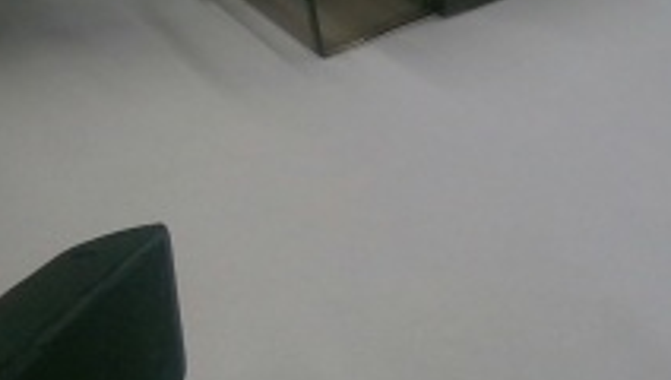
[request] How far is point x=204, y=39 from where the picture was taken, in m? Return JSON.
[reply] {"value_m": 0.348}
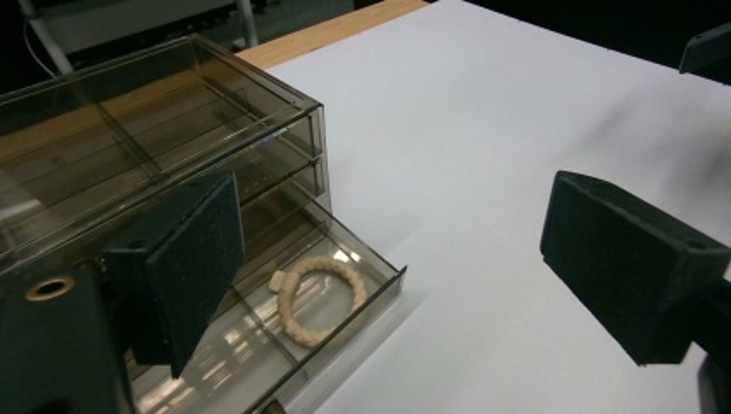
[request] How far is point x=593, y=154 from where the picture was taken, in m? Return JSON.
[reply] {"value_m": 0.338}
